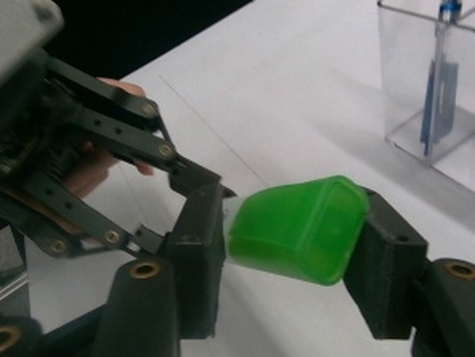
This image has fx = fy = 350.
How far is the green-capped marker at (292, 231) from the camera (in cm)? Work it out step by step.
Physical size ≈ 2.3 cm
Edge pixels: (283, 273), (303, 184)
Size in pixels = sqrt((303 - 283)^2 + (273 - 184)^2) = 91 px
Depth = focal length * physical size / size in pixels = 350 * 2.3 / 91 = 8.8 cm
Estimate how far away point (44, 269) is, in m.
0.284
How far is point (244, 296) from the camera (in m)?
0.214
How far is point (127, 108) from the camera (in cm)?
16.7
